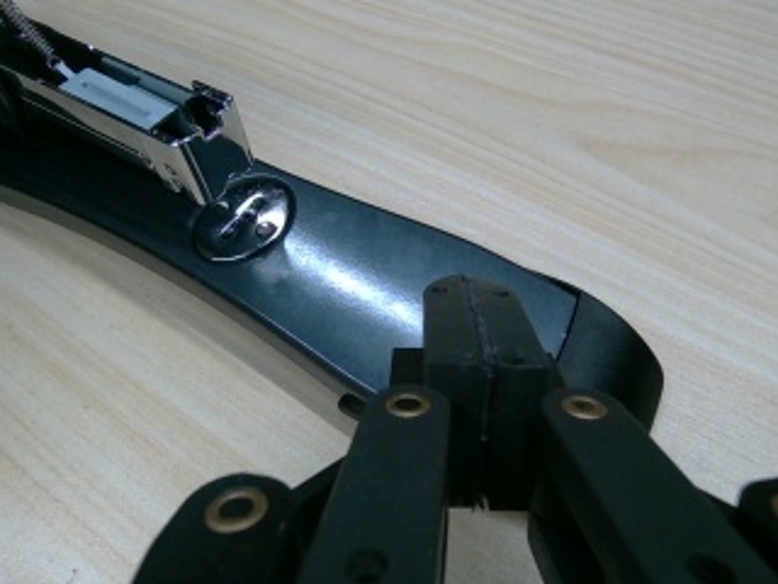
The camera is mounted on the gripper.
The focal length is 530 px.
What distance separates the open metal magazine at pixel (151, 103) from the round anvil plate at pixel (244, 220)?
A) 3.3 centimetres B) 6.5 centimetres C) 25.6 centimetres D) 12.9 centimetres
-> A) 3.3 centimetres
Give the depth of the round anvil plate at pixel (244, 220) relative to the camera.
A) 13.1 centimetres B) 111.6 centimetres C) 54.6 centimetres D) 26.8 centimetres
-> A) 13.1 centimetres
